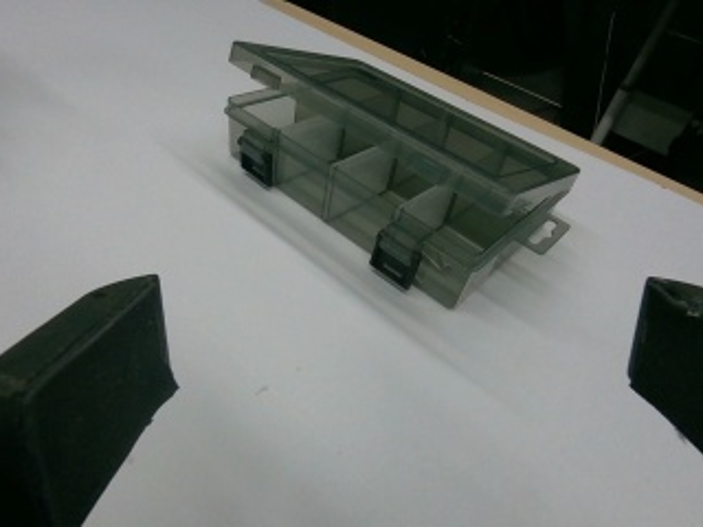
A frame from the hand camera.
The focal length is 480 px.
From the camera, how far is the surface at (587, 198)? Tell me briefly.
It's 37.5 cm away.
Which of the two, the surface at (567, 36) or the box at (398, 216), is further from the camera? Tell me briefly.
It would be the surface at (567, 36).
How far are the box at (398, 216) and the surface at (159, 429) from each other? Tell me briefly.
Roughly 14.7 cm.
Along the viewing direction, how far away is the surface at (159, 429)? Tell me briefly.
Depth: 18.5 cm.
Report the depth value at the surface at (233, 38). Tell me briefly.
Its depth is about 50.7 cm.
Depth estimate for the surface at (240, 82), please. Tell me briefly.
Depth: 43.1 cm.
